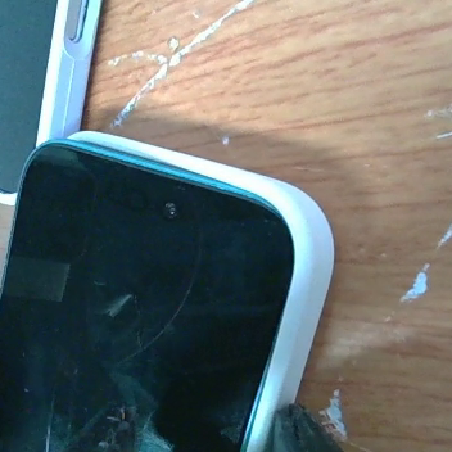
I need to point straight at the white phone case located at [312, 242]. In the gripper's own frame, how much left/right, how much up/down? 18 mm to the right; 35 mm up
